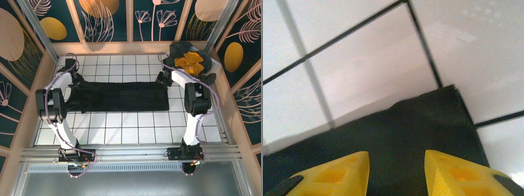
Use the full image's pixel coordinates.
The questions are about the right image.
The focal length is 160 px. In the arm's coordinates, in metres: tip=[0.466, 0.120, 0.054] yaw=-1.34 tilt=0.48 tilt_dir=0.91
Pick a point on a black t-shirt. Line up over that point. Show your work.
Black t-shirt: pixel (418, 126)
Going straight down, the gripper lands at: (410, 139)
Offset right in the image ≈ 0.006 m
Offset up in the image ≈ 0.011 m
Image right, in the arm's axes = (cos(yaw), sin(yaw)) = (cos(-1.34), sin(-1.34)) = (0.229, -0.973)
Image up, in the arm's axes = (-sin(yaw), cos(yaw)) = (0.973, 0.229)
Move = offset right · image right + offset up · image up = 0.006 · (0.229, -0.973) + 0.011 · (0.973, 0.229) = (0.012, -0.003) m
Goal = tip + move = (0.466, 0.120) + (0.012, -0.003) = (0.478, 0.117) m
Distance to move = √(0.012² + (-0.003)²) = 0.012 m
Lined up before moving (within 0.02 m)? 0.012 < 0.02, so yes
